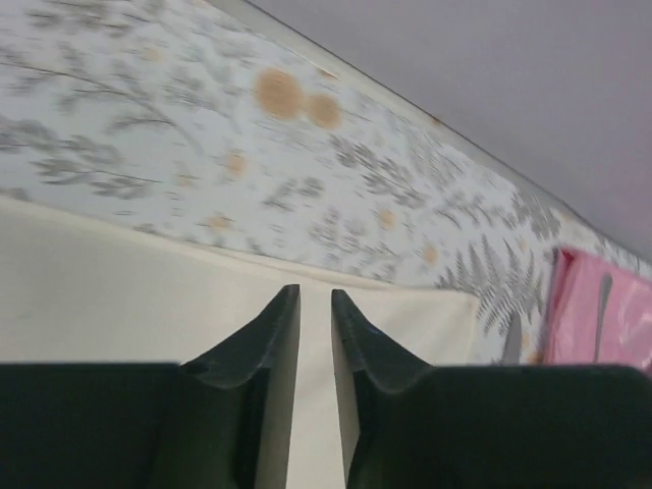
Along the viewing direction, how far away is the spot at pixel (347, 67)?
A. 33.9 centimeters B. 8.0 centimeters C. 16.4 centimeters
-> A.
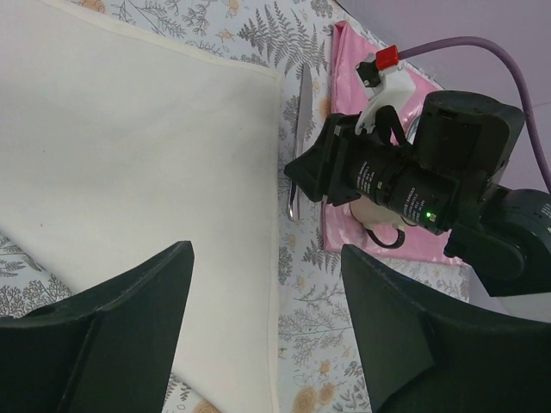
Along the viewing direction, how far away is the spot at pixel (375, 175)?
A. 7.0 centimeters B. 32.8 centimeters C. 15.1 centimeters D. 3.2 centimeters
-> B.
